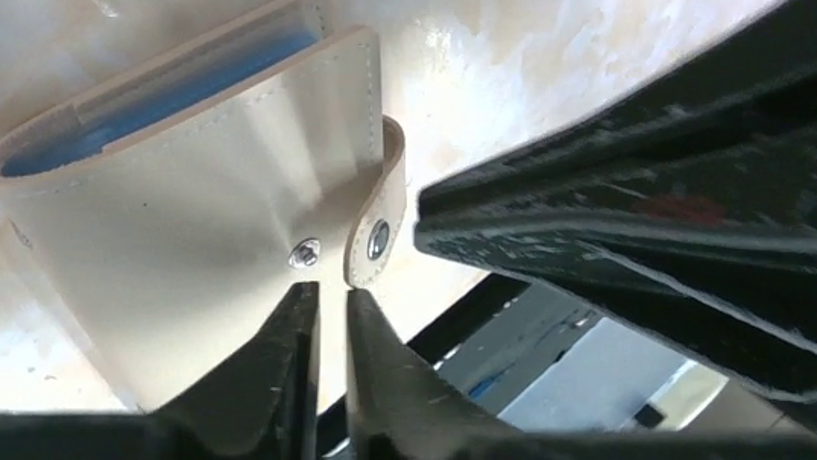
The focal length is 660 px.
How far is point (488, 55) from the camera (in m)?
0.19
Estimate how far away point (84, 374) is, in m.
0.17
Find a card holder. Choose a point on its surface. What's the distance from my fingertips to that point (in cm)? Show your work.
Where the fingertips would meet: at (328, 305), depth ~ 14.9 cm
Card holder: at (211, 167), depth ~ 12.4 cm
Forward = object depth - fingertip depth = 12.4 - 14.9 = -2.5 cm
Right of the fingertips ~ -2.2 cm
Down from the fingertips ~ -2.9 cm
Distance = sqrt(forward**2 + right**2 + down**2) = sqrt((-2.5)**2 + (-2.2)**2 + (-2.9)**2) = 4.4 cm
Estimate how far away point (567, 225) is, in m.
0.11
